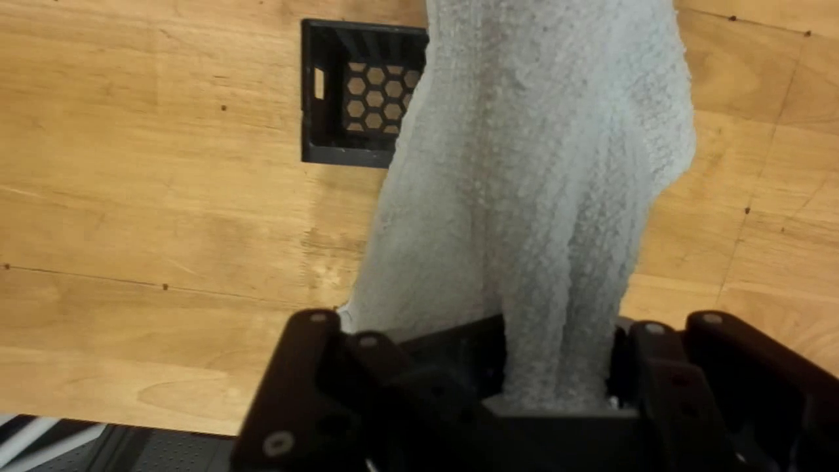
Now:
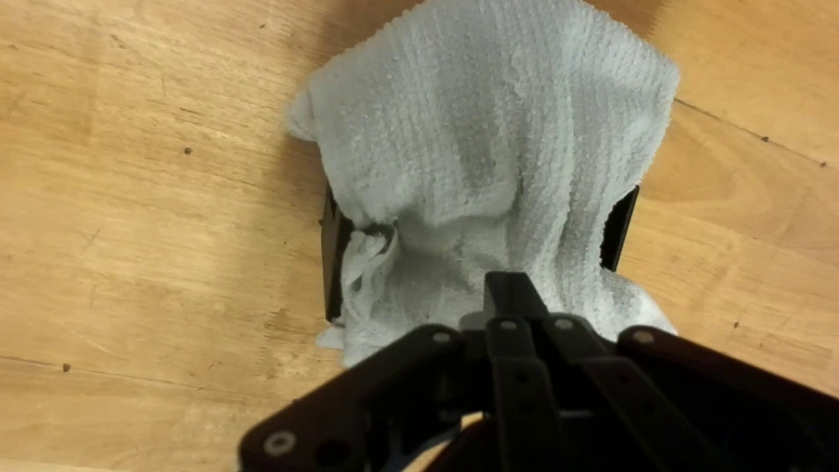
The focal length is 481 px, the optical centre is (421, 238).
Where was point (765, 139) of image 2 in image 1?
[733, 18]
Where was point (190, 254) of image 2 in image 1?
[237, 189]
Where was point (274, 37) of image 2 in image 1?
[271, 9]
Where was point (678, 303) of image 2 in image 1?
[676, 194]
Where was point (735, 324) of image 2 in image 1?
[746, 209]
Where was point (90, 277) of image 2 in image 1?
[171, 214]
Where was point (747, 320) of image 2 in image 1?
[759, 204]
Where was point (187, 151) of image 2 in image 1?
[223, 108]
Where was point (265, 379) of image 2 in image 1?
[308, 289]
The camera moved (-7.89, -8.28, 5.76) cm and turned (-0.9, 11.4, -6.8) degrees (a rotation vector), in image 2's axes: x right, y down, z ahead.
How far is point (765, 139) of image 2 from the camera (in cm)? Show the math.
In image 1: (733, 18)
Lens distortion: small
Corrected for the turn = (733, 18) rotated by (0.9, -11.4, 6.8) degrees = (634, 62)
Shift in x = 634 − 765 = -131 px
Pixels from centre = 634 − 421 = 213 px
Depth = (focal length × move right − pixels from centre × move ahead) ÷ shift = (481 × (-7.89) − 213 × 5.76) ÷ (-131) = (-3795.09 − 1226.88) ÷ (-131) = -5021.97 ÷ (-131) = 38.3 cm
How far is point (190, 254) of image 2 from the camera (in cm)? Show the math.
In image 1: (237, 189)
Lens distortion: small
Corrected for the turn = (237, 189) rotated by (0.9, -11.4, 6.8) degrees = (125, 146)
Shift in y = 146 − 254 = -108 px
Pixels from centre = 146 − 238 = -92 px
Depth = (focal length × move down − pixels from centre × move ahead) ÷ shift = (481 × (-8.28) − (-92) × 5.76) ÷ (-108) = (-3982.68 − (-529.92)) ÷ (-108) = -3452.76 ÷ (-108) = 32.0 cm
